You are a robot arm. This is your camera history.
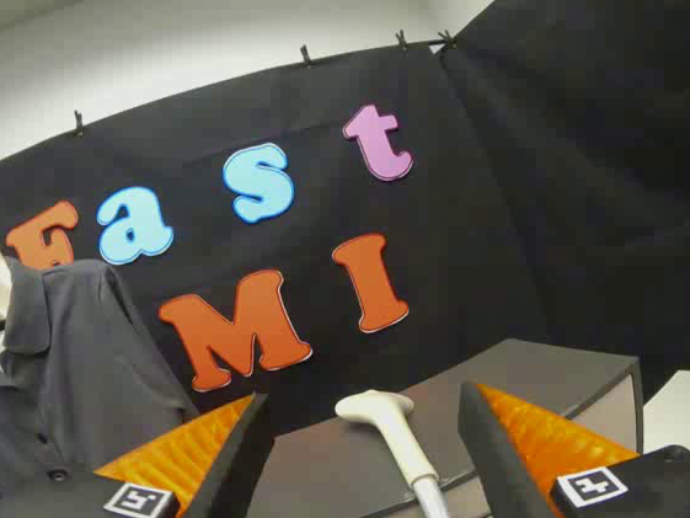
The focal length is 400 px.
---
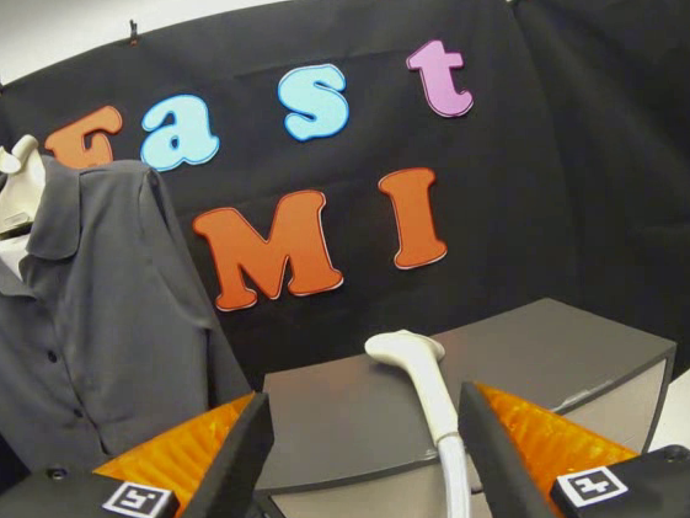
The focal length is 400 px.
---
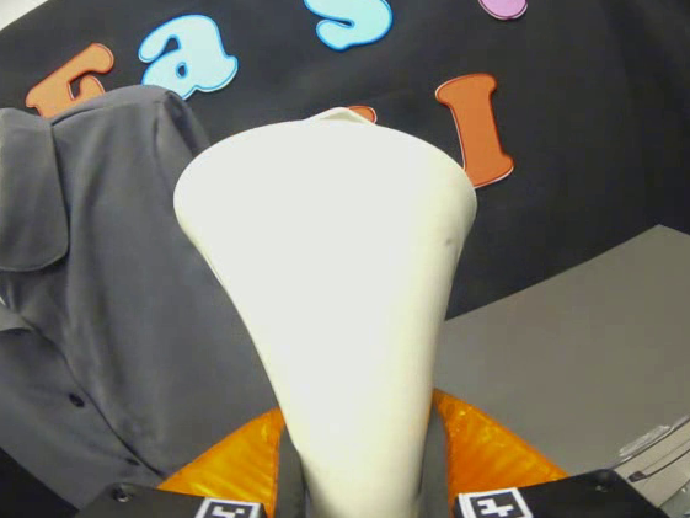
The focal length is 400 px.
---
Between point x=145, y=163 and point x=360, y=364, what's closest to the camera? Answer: It's point x=360, y=364.
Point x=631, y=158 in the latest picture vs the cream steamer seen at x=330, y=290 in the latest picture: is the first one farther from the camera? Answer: Yes.
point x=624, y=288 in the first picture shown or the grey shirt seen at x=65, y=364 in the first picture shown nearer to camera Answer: Going with the grey shirt seen at x=65, y=364 in the first picture shown.
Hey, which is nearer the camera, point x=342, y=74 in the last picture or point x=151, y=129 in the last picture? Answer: Pretty sure it's point x=151, y=129 in the last picture.
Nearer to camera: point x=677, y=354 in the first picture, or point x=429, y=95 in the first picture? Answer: The closer one is point x=677, y=354 in the first picture.
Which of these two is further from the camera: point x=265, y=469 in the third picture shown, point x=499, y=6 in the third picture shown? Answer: The more distant is point x=499, y=6 in the third picture shown.
